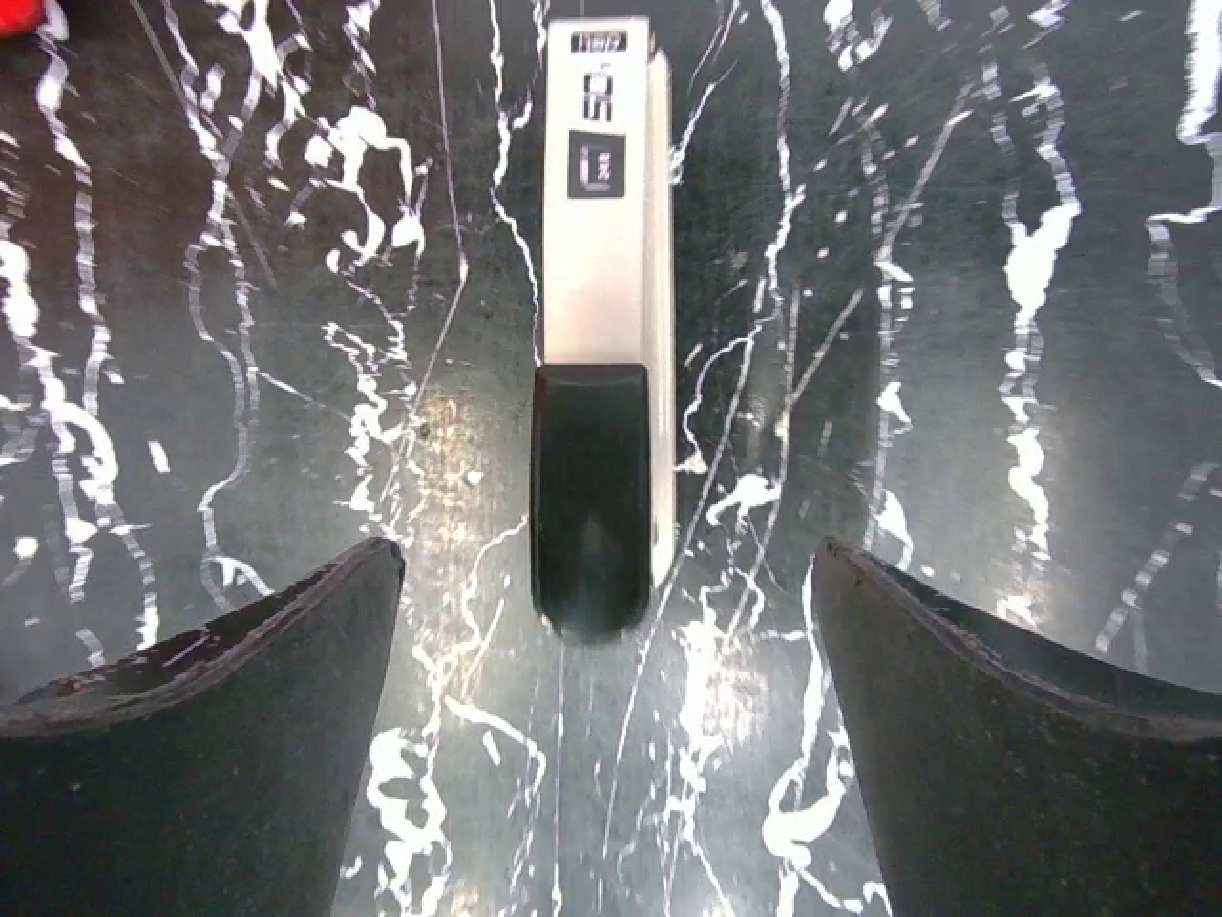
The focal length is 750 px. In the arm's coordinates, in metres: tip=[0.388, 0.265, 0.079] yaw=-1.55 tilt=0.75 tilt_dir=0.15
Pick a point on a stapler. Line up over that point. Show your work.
Stapler: at (604, 373)
Spot straight below the gripper: (619, 545)
Offset right in the image ≈ -0.004 m
Offset up in the image ≈ 0.037 m
Image right, in the arm's axes = (cos(yaw), sin(yaw)) = (cos(-1.55), sin(-1.55)) = (0.021, -1.000)
Image up, in the arm's axes = (-sin(yaw), cos(yaw)) = (1.000, 0.021)
Move = offset right · image right + offset up · image up = -0.004 · (0.021, -1.000) + 0.037 · (1.000, 0.021) = (0.037, 0.005) m
New position = tip + move = (0.388, 0.265) + (0.037, 0.005) = (0.425, 0.270) m
Length of the move = √(0.037² + 0.005²) = 0.037 m
Lined up already (within 0.02 m)? 0.037 ≥ 0.02, so no
